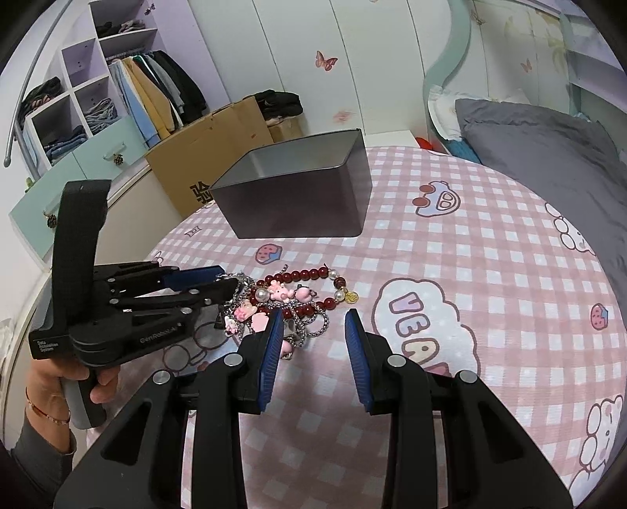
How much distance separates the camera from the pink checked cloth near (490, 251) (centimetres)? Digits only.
15.2
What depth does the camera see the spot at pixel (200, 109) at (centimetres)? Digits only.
111.7
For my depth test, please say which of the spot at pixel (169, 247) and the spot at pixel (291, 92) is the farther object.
spot at pixel (291, 92)
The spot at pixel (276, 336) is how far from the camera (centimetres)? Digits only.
9.9
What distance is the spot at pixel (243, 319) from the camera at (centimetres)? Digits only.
16.9
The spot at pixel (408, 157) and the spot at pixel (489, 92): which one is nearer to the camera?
spot at pixel (408, 157)
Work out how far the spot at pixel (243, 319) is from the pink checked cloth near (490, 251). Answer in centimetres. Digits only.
19.6
